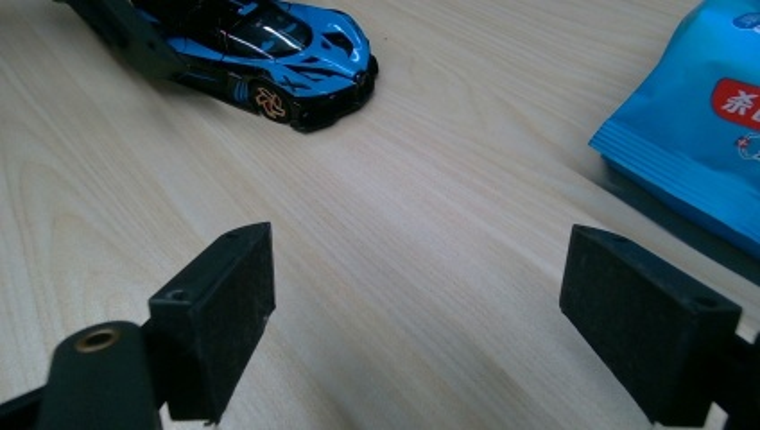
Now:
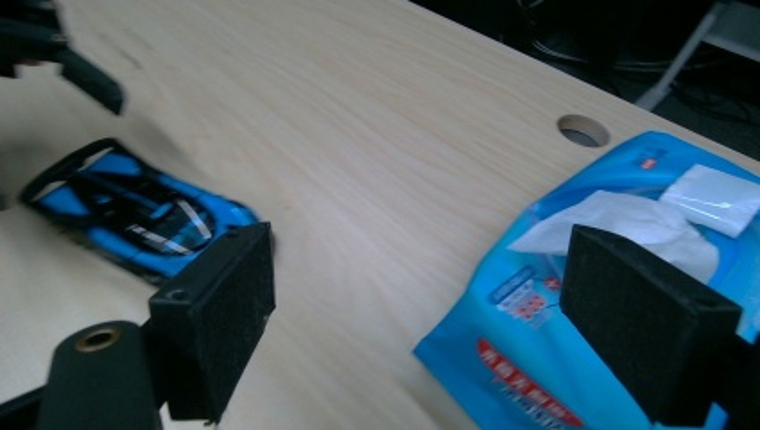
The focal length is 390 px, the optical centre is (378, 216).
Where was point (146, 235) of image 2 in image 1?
[232, 40]
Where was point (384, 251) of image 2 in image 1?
[512, 74]
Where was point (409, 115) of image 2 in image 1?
out of view
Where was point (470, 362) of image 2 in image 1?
[694, 129]
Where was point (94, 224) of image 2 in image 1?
[171, 35]
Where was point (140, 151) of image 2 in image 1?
out of view
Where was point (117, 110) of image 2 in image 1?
out of view
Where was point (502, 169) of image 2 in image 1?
out of view
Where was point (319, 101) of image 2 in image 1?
out of view
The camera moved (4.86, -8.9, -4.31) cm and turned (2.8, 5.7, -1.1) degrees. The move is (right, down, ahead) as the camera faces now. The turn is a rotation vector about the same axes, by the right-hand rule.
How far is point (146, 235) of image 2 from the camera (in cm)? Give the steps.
Same point in image 1: (232, 40)
Lens distortion: small
Corrected for the turn = (232, 40) rotated by (-2.8, -5.7, 1.1) degrees = (193, 52)
Parallax in y = 52 - 235 = -183 px
Pixels from centre = 52 - 216 = -164 px
Depth = (focal length * move down - pixels from centre * move ahead) / parallax = (390 * (-8.9) - (-164) * (-4.31)) / (-183) = (-3471 - 706.84) / (-183) = -4177.84 / (-183) = 22.8 cm
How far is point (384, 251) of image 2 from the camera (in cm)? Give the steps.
Same point in image 1: (512, 74)
Lens distortion: small
Corrected for the turn = (512, 74) rotated by (-2.8, -5.7, 1.1) degrees = (471, 101)
Parallax in y = 101 - 251 = -150 px
Pixels from centre = 101 - 216 = -115 px
Depth = (focal length * move down - pixels from centre * move ahead) / parallax = (390 * (-8.9) - (-115) * (-4.31)) / (-150) = (-3471 - 495.65) / (-150) = -3966.65 / (-150) = 26.4 cm
